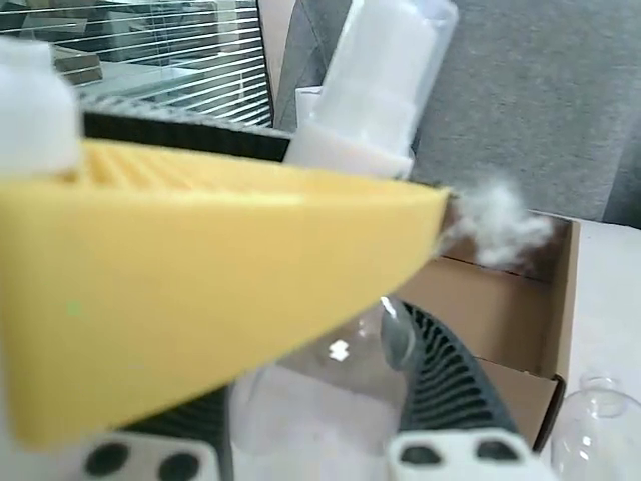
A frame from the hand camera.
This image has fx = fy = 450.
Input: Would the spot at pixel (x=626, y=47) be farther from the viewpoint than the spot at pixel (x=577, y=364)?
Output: yes
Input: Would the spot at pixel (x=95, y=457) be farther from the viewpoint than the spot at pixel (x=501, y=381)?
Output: no
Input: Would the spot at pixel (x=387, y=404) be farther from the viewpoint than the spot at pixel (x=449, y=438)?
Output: yes
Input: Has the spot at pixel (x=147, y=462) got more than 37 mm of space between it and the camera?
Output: yes
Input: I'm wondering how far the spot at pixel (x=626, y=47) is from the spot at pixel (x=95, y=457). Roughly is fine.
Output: 428 mm
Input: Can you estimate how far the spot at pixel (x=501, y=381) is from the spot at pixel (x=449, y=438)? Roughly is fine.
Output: 148 mm
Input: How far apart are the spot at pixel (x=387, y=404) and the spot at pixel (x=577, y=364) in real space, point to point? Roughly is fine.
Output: 217 mm
